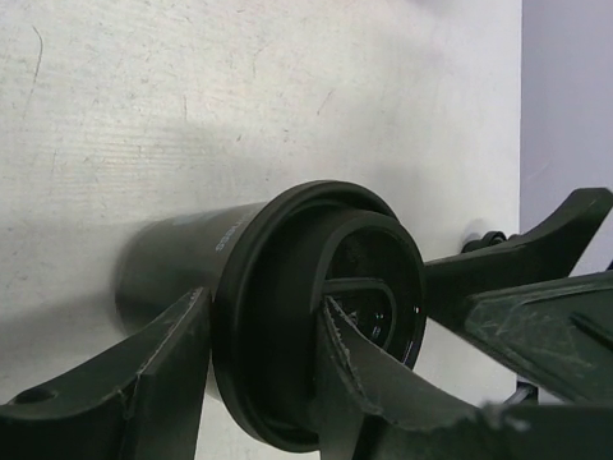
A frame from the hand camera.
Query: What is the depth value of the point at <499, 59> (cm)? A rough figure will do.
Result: 52
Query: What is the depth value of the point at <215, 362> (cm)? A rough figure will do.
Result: 14
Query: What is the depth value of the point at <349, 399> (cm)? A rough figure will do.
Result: 7
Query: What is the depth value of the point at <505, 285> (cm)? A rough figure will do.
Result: 24
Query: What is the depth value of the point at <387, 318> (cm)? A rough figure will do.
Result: 17
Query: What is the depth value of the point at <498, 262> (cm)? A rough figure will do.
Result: 23
